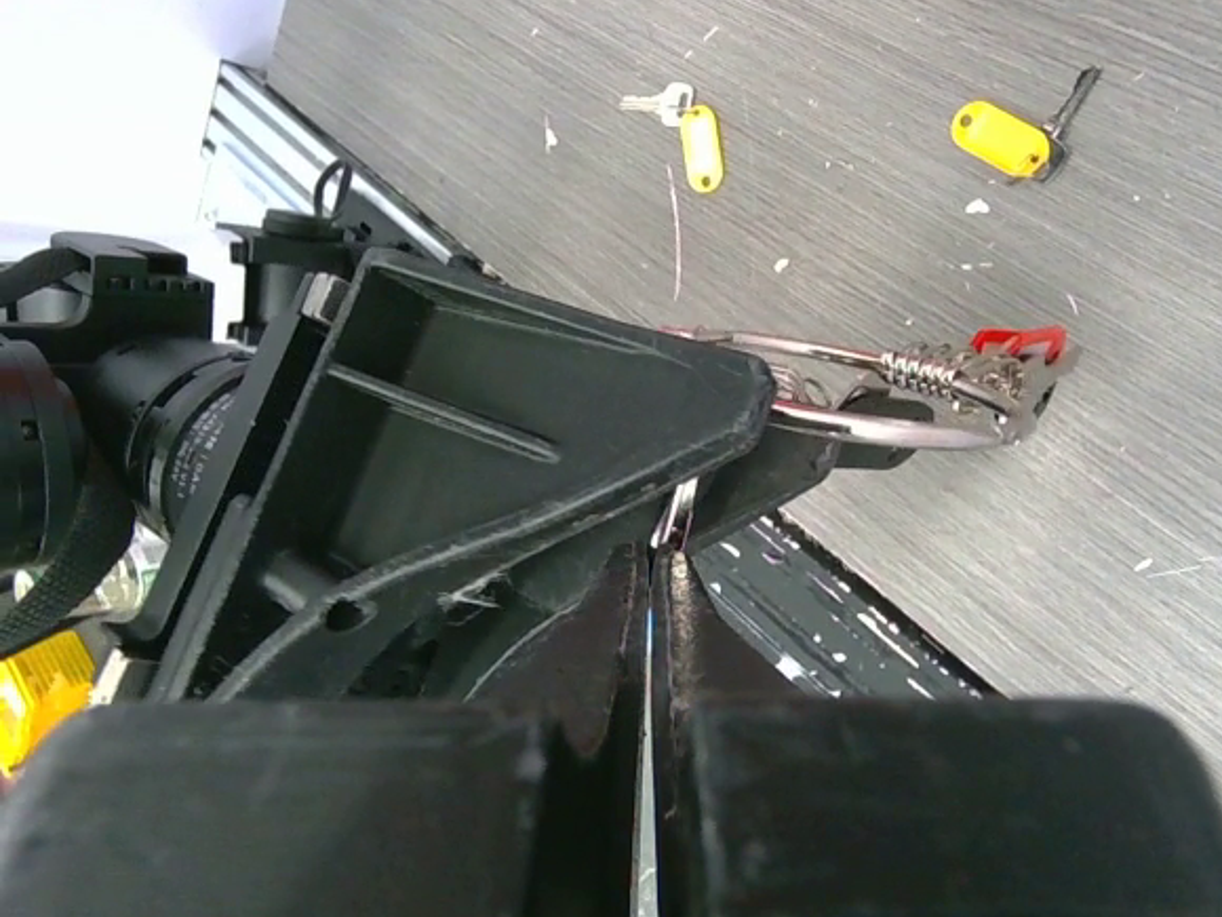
- Which side of the yellow key near (1008, 144) would I tap, left or right as seen in the image, to move it closer to the yellow-tagged key near (700, 129)?
- Right.
- If every pixel's x is replaced by image width minus x, does the yellow-tagged key near (700, 129) then sit to the right or left of the yellow key near (1008, 144)?
- Right.
